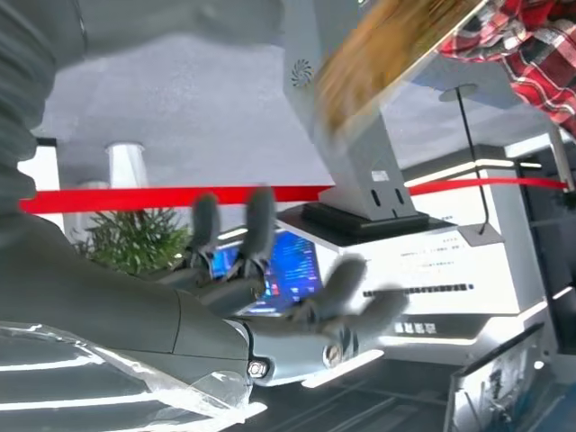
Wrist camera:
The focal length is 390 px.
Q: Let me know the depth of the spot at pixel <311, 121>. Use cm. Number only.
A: 112.6
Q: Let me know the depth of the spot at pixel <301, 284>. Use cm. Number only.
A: 766.5
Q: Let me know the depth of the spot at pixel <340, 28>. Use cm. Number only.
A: 112.7
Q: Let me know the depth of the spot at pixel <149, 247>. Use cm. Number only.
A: 290.2
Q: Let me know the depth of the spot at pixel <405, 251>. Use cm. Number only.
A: 590.2
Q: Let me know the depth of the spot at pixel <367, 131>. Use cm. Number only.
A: 109.8
